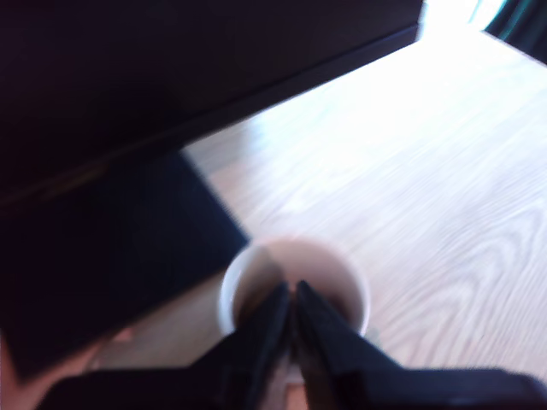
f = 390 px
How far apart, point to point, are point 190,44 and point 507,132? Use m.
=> 0.362
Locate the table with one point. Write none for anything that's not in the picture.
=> 410,171
